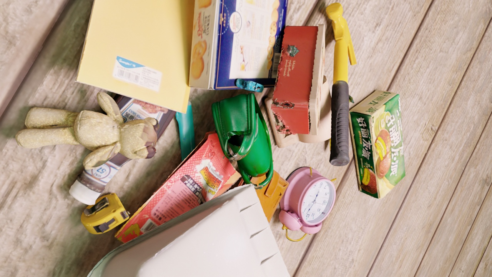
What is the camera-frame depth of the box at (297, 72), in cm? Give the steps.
Opposite edges: (302, 26), (292, 134)
Physical size across the view ≈ 17.1 cm
Apparent size = √((302 − 292)² + (134 − 26)²) = 108 px
Focal length ≈ 350 px
Distance from the camera = focal length × physical size / apparent size = 350 × 17.1 / 108 = 55.4 cm
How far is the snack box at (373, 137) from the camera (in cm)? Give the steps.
Opposite edges: (372, 92), (382, 198)
Physical size across the view ≈ 25.3 cm
Apparent size = √((382 − 372)² + (198 − 92)²) = 106 px
Distance from the camera = focal length × physical size / apparent size = 350 × 25.3 / 106 = 83.5 cm
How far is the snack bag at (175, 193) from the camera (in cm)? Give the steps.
Opposite edges: (216, 133), (119, 241)
Physical size across the view ≈ 22.2 cm
Apparent size = √((216 − 119)² + (241 − 133)²) = 145 px
Distance from the camera = focal length × physical size / apparent size = 350 × 22.2 / 145 = 53.6 cm
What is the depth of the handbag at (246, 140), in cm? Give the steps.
Opposite edges: (231, 97), (260, 188)
Physical size across the view ≈ 14.7 cm
Apparent size = √((260 − 231)² + (188 − 97)²) = 96 px
Distance from the camera = focal length × physical size / apparent size = 350 × 14.7 / 96 = 53.6 cm
